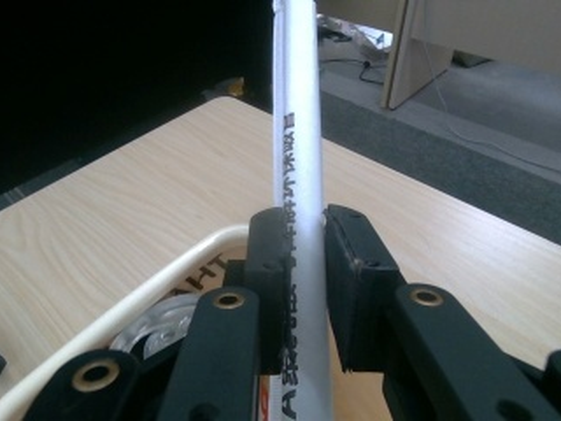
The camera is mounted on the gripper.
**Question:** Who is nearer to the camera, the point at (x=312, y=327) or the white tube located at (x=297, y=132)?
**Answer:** The point at (x=312, y=327).

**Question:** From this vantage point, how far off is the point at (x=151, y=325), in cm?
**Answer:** 16.9 cm.

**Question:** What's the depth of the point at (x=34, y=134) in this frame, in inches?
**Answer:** 29.9 in.

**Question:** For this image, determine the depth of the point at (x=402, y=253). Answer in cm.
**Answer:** 37.5 cm.

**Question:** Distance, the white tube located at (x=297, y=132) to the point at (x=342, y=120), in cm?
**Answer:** 161.8 cm.

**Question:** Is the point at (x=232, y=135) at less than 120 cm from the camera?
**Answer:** Yes.

